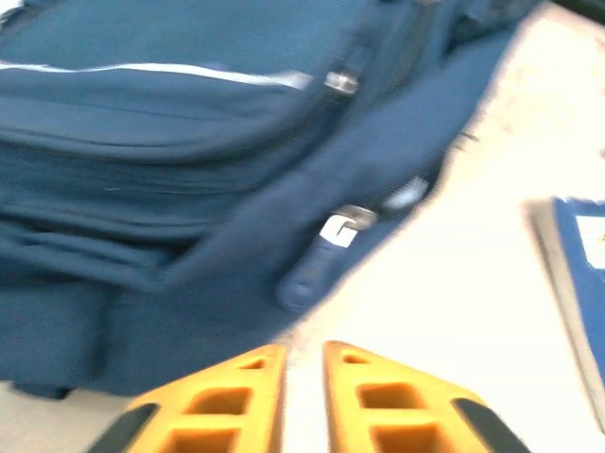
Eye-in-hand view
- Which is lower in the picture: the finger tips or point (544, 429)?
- point (544, 429)
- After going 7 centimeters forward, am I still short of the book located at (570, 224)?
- yes
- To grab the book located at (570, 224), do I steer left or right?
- right
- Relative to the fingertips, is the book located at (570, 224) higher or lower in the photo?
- higher
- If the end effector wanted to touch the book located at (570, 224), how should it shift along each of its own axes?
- right: 16.2 centimeters, down: 2.4 centimeters, forward: 12.9 centimeters
